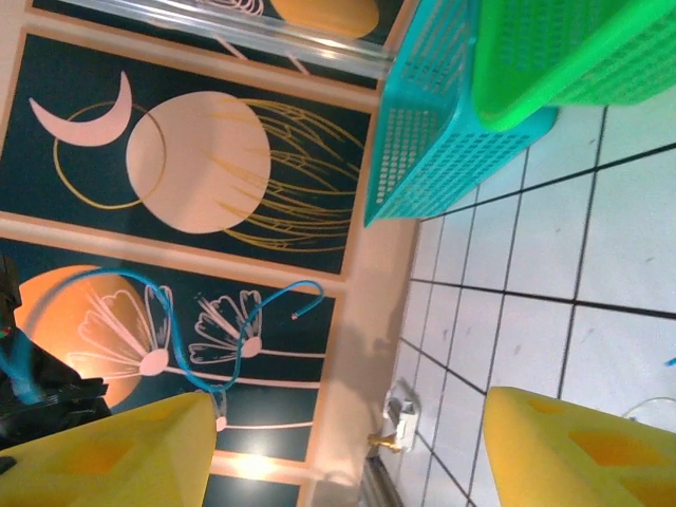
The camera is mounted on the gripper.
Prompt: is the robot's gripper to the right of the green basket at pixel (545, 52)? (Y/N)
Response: N

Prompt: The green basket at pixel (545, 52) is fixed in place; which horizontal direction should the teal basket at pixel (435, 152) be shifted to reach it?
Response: right

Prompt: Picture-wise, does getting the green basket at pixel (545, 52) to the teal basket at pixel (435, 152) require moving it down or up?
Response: down

